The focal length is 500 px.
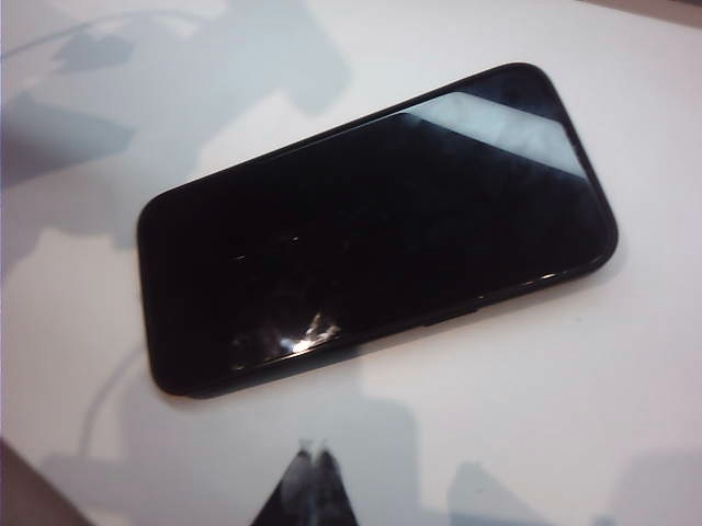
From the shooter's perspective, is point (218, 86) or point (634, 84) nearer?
point (634, 84)

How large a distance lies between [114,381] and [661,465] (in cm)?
18.8

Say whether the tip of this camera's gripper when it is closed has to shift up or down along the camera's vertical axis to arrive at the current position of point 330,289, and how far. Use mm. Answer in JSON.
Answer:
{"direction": "up", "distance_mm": 27}

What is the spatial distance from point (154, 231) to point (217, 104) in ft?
0.21

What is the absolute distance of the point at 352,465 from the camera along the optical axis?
16.4 cm

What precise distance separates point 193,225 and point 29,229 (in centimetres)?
8.9

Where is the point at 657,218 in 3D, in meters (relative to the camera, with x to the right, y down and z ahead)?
(0.099, -0.014, 0.165)

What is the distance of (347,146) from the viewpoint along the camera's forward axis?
0.19 metres

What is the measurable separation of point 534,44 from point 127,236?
0.18m

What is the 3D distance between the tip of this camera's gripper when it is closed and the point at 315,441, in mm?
77

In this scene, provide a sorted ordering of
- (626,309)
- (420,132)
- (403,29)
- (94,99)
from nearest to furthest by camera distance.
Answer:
(626,309) < (420,132) < (403,29) < (94,99)

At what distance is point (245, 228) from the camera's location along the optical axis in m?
0.19

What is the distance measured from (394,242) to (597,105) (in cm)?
8.9

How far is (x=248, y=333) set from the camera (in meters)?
0.17

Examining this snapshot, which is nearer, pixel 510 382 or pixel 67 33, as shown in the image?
pixel 510 382

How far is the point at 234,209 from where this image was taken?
190 mm

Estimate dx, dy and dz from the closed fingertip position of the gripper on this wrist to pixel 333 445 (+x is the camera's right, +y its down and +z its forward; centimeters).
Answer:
(0.1, 2.5, 7.2)

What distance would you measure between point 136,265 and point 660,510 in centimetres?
20.0

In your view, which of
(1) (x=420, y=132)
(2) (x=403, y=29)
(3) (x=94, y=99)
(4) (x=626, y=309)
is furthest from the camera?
(3) (x=94, y=99)

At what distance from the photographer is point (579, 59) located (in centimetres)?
18.7

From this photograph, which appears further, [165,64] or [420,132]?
[165,64]

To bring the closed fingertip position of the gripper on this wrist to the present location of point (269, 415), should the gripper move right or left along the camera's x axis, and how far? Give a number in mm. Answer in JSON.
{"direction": "left", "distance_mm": 22}

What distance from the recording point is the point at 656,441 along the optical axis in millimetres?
147

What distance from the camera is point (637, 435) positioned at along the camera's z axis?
0.489 feet

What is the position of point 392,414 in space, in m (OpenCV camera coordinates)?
(0.012, 0.051, 0.166)

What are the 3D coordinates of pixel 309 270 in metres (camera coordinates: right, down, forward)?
(-0.017, 0.003, 0.176)

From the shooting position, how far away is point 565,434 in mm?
153
